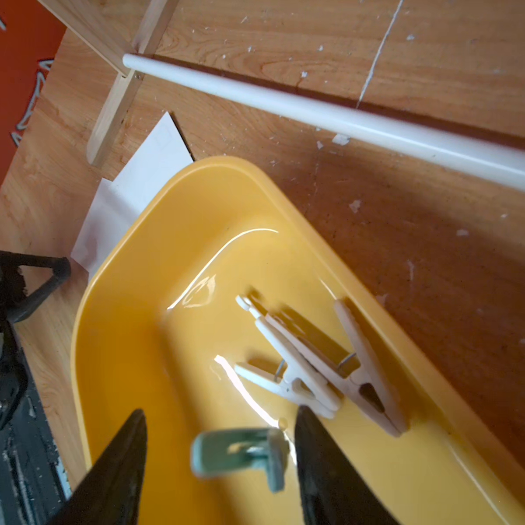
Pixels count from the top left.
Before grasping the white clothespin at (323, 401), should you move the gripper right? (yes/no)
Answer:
Yes.
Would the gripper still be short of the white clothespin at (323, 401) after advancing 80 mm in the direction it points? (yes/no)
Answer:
No.
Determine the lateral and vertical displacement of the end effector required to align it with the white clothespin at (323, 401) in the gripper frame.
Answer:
Right: 49 mm, down: 36 mm.
